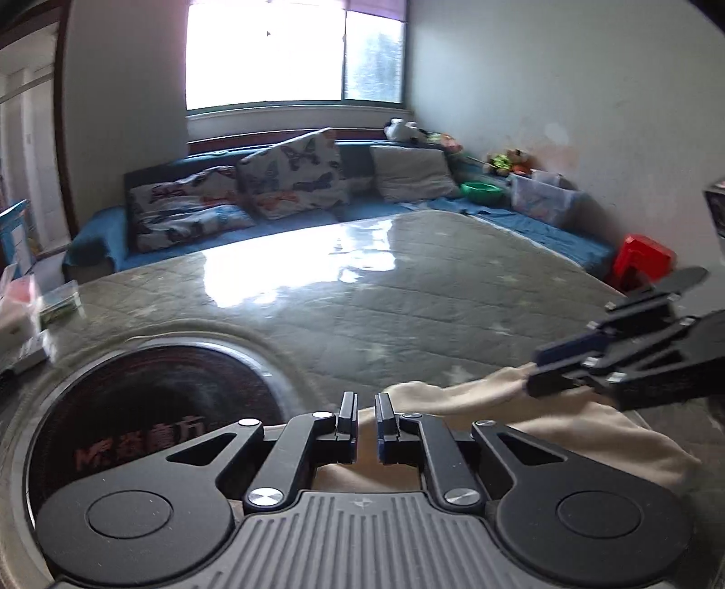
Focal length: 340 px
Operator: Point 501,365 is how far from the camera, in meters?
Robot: 0.262 meters
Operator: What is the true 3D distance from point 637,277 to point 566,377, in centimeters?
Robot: 175.4 centimeters
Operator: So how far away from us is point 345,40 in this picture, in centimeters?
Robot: 219.8 centimeters
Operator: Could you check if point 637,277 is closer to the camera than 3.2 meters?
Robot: Yep
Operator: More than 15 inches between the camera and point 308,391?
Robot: Nope
